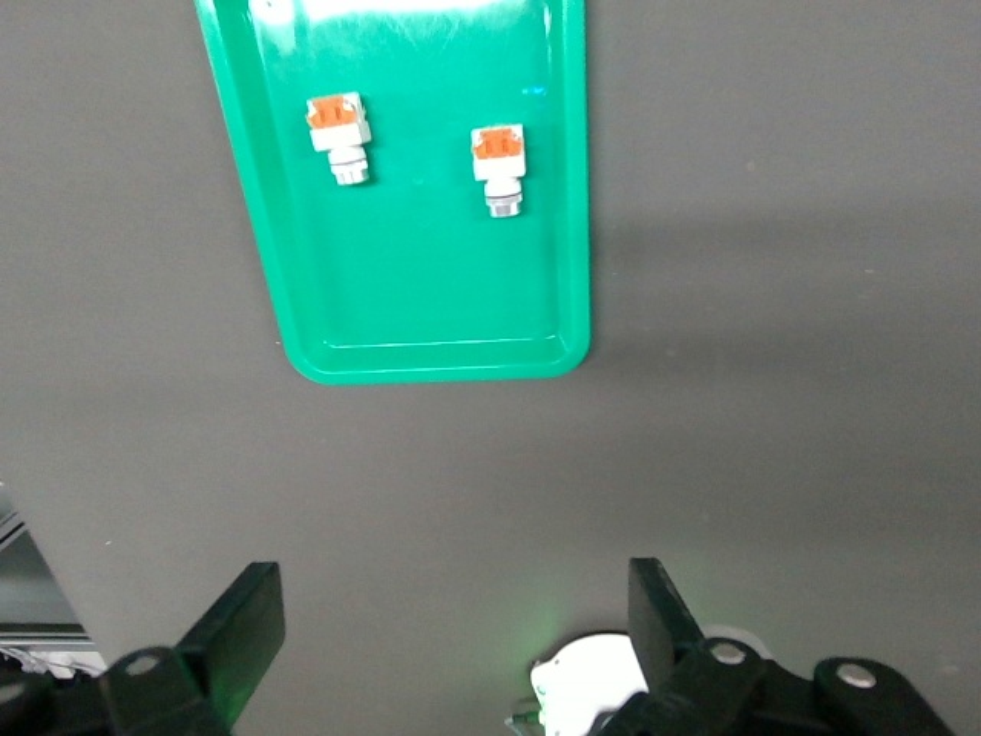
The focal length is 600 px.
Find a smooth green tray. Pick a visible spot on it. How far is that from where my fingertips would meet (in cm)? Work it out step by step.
Where the fingertips would meet: pixel (457, 599), depth ≈ 16.4 cm
Smooth green tray: pixel (396, 279), depth ≈ 51.0 cm
Forward = object depth - fingertip depth = 51.0 - 16.4 = 34.6 cm
Right of the fingertips ≈ -7.5 cm
Down from the fingertips ≈ -14.4 cm
Distance = √(forward² + right² + down²) = √(34.6² + (-7.5)² + (-14.4)²) = 38.2 cm
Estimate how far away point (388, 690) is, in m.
0.76
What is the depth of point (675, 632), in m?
0.12
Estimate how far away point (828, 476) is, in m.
0.56
